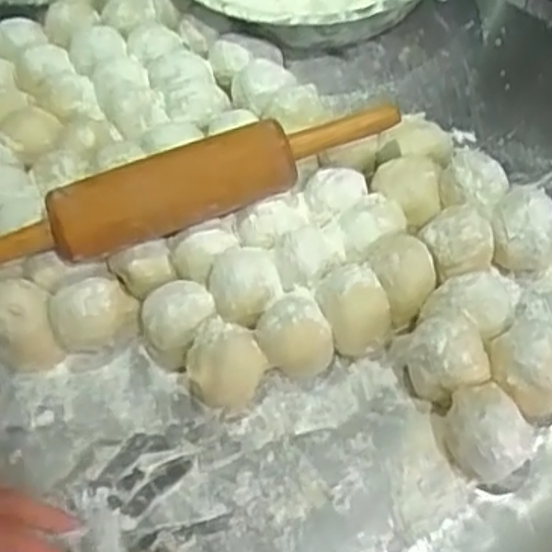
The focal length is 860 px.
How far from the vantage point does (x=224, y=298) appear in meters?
0.589

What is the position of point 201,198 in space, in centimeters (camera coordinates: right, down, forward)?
(-5.1, -5.4, 60.1)

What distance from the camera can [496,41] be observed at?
771 mm

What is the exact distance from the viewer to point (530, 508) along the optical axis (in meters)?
0.527

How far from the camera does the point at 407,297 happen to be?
59.0 cm

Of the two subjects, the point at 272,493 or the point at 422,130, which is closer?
the point at 272,493

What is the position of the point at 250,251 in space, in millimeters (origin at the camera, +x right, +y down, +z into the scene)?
(-18, -17, 614)

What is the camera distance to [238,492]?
1.822 feet

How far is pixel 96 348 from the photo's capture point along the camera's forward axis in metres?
0.617

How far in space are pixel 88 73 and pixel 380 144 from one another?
0.867ft

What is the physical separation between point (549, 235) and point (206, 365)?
254 millimetres

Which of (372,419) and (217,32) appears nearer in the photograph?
(372,419)

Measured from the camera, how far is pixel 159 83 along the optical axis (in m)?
0.715

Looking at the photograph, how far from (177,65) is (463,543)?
438mm

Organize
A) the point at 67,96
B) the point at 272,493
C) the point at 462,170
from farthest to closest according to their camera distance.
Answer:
the point at 67,96, the point at 462,170, the point at 272,493

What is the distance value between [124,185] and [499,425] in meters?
0.294

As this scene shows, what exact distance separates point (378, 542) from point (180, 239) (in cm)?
24.3

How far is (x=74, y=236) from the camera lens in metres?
0.591

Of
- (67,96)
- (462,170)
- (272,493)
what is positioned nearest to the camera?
(272,493)

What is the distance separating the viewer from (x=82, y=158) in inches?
26.39

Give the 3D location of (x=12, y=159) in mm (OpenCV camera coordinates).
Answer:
(-209, -93, 695)

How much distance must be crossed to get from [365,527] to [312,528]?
0.109ft

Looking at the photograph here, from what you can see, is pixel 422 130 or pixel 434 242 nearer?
pixel 434 242
